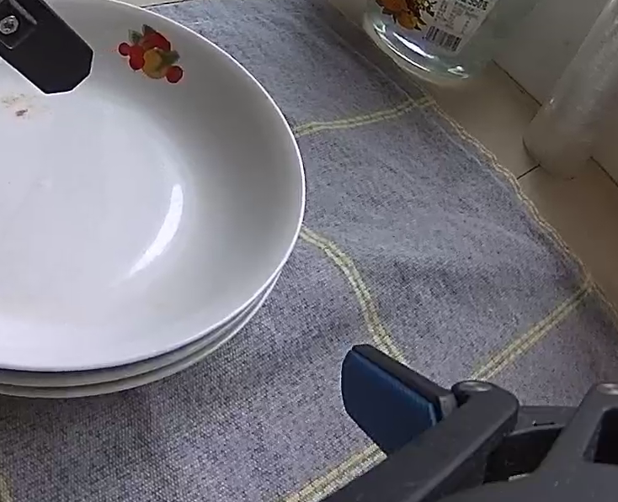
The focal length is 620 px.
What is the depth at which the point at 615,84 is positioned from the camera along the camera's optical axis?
0.342 metres

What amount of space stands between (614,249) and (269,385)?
260 mm

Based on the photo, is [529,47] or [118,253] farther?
[529,47]

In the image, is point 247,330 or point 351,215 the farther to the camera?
point 351,215

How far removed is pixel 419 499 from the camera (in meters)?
0.070

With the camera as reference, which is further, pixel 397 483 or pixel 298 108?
pixel 298 108

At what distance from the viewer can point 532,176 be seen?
0.381 m

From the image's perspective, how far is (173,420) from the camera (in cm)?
19.9

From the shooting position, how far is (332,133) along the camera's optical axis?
32.0 centimetres

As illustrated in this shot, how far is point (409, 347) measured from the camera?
0.259 metres

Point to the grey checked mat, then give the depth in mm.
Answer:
[416, 262], 281 mm

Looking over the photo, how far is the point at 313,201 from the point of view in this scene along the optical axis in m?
0.285

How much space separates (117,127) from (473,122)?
9.46 inches

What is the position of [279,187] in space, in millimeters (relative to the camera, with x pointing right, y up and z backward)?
(-9, 20, -202)

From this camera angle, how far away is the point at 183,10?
349 millimetres

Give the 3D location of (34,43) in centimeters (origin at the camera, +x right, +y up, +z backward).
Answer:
(-6.7, 5.2, -14.0)

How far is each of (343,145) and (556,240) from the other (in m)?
0.135

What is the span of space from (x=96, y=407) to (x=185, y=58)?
5.78 inches
